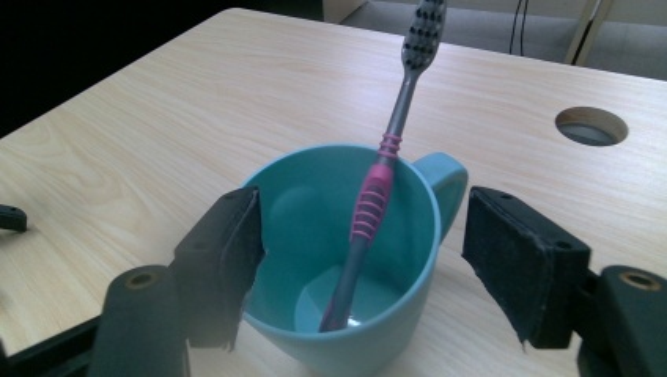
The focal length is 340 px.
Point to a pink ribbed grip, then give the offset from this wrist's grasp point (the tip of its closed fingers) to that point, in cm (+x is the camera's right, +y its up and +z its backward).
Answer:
[378, 189], offset (1.0, 0.6, -2.8)

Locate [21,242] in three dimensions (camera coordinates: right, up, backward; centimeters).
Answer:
(-26.9, -4.7, -29.4)

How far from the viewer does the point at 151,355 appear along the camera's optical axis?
0.161 ft

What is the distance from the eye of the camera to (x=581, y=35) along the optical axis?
116.3 centimetres

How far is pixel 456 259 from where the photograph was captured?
0.219 m

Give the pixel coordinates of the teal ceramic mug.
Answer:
[346,259]

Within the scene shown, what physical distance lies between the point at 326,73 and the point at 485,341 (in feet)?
1.024

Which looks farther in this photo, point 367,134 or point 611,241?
point 367,134

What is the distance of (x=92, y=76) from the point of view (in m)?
0.858

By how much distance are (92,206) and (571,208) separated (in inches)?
15.28

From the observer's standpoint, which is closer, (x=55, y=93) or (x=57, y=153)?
(x=57, y=153)

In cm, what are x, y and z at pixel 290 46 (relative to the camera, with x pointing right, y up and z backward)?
(-5.6, 18.6, -44.8)

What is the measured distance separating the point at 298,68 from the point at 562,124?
0.282 meters

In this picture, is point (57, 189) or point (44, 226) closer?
point (44, 226)

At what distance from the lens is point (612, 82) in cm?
30.6

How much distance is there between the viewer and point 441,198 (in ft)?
0.554

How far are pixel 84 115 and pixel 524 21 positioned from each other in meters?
1.400

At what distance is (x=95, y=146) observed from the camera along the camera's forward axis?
36.9 centimetres

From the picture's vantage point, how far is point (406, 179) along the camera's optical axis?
0.476 ft
